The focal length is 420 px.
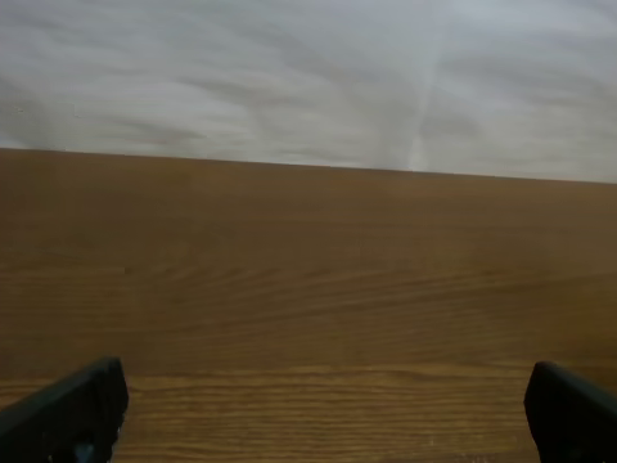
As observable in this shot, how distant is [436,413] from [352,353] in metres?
0.074

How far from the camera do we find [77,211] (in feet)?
1.512

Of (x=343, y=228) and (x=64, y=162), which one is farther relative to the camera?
(x=64, y=162)

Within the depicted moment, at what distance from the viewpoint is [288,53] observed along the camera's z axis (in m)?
0.550

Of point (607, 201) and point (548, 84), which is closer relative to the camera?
point (548, 84)

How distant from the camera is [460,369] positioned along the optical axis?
1.057ft

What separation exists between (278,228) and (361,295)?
0.440ft

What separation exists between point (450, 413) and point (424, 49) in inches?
18.46

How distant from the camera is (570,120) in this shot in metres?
0.636

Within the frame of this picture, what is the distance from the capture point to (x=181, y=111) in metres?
0.578

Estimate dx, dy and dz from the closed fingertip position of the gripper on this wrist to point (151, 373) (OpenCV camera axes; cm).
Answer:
(-11.3, 6.3, 19.6)

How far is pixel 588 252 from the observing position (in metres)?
0.497

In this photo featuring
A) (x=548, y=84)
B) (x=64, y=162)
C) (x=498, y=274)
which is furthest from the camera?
(x=548, y=84)

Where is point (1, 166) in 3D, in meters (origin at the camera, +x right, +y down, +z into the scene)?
(-0.381, -0.081, 0.528)

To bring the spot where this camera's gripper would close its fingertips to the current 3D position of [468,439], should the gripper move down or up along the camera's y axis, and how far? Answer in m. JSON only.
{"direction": "down", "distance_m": 0.102}

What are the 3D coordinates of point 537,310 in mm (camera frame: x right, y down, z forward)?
(222, 76, 393)

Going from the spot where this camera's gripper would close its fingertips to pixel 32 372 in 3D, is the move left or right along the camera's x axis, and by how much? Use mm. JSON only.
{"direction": "left", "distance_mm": 190}

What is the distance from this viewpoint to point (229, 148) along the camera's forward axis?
61.4 cm

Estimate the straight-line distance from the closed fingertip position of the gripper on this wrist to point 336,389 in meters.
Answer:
0.214

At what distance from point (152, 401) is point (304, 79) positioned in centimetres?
44.6

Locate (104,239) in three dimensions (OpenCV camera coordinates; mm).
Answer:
(-203, 8, 422)

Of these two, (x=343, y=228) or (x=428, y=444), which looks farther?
(x=343, y=228)

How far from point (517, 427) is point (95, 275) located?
0.360 metres

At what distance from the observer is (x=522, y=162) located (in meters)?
0.670

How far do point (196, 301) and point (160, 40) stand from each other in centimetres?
35.5

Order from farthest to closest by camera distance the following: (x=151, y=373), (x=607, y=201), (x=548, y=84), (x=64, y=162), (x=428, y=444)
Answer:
(x=607, y=201)
(x=548, y=84)
(x=64, y=162)
(x=151, y=373)
(x=428, y=444)

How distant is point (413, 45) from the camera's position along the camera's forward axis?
1.830 ft
